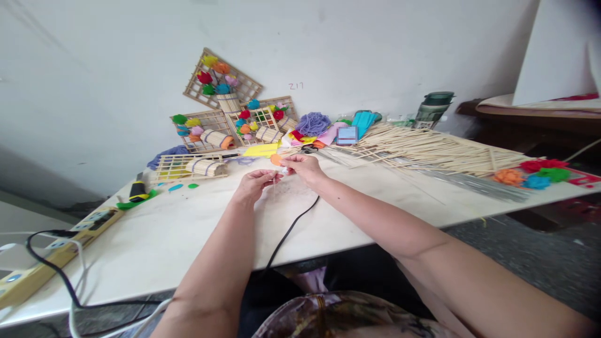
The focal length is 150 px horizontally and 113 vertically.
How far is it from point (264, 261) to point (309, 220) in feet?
0.39

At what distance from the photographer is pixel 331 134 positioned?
1.976ft

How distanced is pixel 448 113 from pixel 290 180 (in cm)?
109.1

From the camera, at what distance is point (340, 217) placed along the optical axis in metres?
0.31

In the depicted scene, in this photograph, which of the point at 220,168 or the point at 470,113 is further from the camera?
the point at 470,113

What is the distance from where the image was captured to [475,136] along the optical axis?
3.678 ft

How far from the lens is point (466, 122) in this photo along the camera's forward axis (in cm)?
95.1

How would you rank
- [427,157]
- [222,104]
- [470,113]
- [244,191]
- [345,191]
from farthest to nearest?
[470,113]
[222,104]
[427,157]
[244,191]
[345,191]

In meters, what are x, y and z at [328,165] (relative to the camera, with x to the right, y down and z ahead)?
(0.105, -0.010, 0.470)

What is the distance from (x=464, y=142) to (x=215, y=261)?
768 mm

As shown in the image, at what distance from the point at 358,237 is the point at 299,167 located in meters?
0.20

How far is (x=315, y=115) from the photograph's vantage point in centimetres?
60.0

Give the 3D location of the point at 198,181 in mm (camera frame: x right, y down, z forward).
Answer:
(-300, 57, 457)

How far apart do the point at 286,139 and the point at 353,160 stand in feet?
0.91

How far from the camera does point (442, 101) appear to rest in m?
0.48

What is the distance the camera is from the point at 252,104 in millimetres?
588

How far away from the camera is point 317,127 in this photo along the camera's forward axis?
1.885 ft

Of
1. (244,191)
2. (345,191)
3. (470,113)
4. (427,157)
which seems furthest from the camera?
(470,113)

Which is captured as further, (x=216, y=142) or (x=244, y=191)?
(x=216, y=142)

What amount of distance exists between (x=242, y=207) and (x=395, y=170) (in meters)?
0.41

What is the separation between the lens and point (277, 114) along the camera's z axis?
2.049ft

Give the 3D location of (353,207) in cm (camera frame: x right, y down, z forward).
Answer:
(9.9, 8.9, 24.9)

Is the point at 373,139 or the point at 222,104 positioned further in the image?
the point at 222,104
